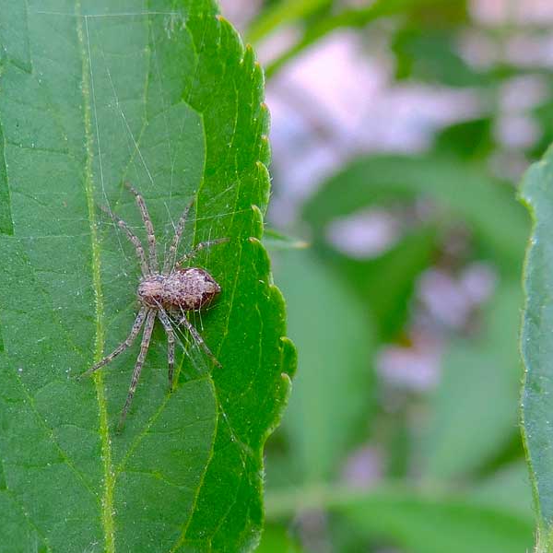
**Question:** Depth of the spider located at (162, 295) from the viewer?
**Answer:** 8.5 centimetres

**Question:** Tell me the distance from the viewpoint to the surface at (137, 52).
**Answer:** 6.3 centimetres

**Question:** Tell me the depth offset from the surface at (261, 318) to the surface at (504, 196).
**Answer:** 6.1 centimetres

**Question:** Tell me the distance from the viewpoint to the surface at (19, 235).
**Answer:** 6.0 centimetres

